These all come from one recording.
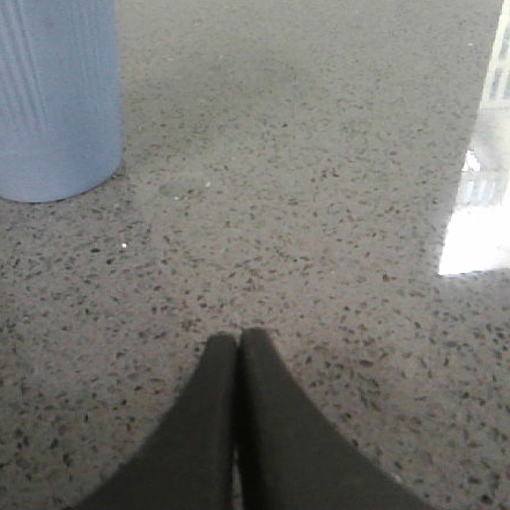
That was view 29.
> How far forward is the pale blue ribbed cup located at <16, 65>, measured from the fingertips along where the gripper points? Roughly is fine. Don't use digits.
Nine centimetres
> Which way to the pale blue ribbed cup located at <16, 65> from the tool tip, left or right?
Left
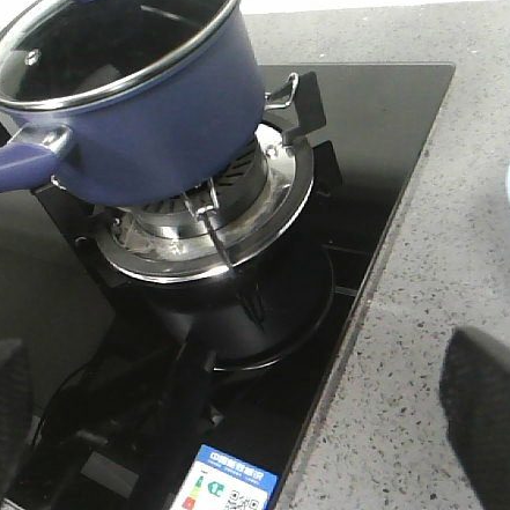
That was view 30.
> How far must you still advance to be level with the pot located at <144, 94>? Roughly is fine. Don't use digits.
Twenty centimetres
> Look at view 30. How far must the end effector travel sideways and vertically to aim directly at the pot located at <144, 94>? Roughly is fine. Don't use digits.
Five centimetres to the left, three centimetres up
